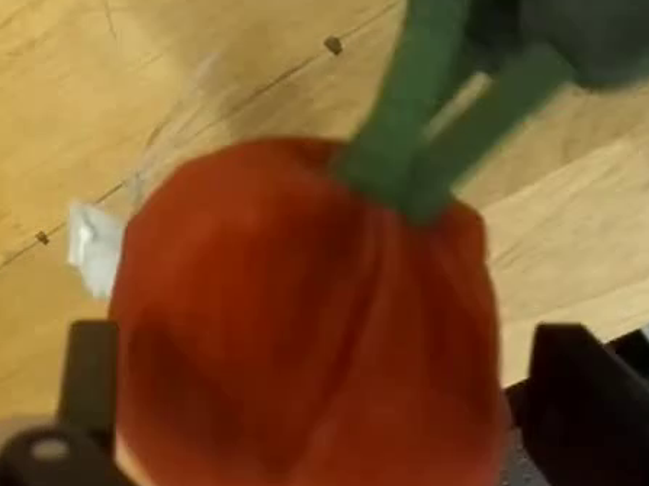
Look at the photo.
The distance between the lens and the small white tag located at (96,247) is 0.40 metres.
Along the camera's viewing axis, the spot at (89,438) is 0.12 metres out.
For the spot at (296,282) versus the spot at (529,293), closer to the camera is the spot at (296,282).
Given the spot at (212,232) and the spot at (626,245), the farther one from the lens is the spot at (626,245).
